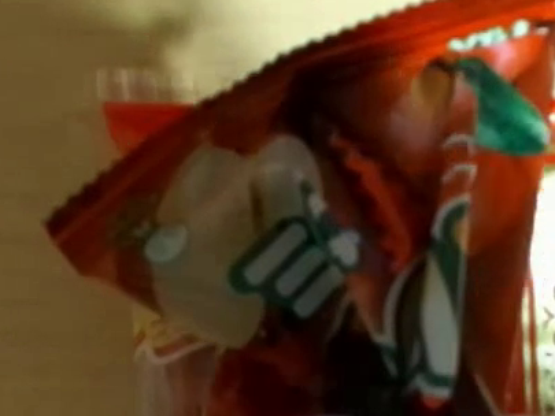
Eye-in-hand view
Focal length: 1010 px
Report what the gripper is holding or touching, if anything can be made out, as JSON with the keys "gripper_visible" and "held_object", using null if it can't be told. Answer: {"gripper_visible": false, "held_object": null}
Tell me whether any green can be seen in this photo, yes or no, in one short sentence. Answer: Yes, there is some green in the photo.
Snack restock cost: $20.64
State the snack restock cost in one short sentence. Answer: The snack restock cost is $20.64.
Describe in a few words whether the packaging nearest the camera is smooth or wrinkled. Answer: Wrinkled and creased
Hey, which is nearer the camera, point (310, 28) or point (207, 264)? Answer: point (207, 264)
